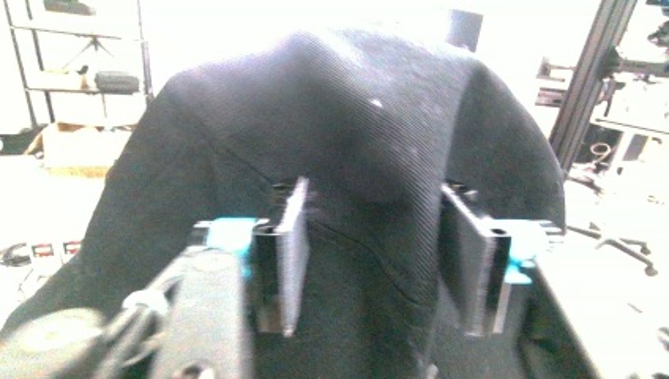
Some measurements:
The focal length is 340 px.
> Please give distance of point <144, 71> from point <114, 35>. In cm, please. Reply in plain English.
As the crow flies, point <144, 71> to point <114, 35> is 27.9 cm.
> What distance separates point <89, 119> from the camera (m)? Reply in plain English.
From where the picture was taken, point <89, 119> is about 2.424 m away.
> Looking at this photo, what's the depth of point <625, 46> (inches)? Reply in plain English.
Measured from the camera, point <625, 46> is 43.3 in away.
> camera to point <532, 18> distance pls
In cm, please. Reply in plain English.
The camera is separated from point <532, 18> by 315.0 cm.
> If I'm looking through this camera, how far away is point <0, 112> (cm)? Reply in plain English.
The z-distance from the camera to point <0, 112> is 232.4 cm.
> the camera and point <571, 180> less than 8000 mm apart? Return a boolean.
True
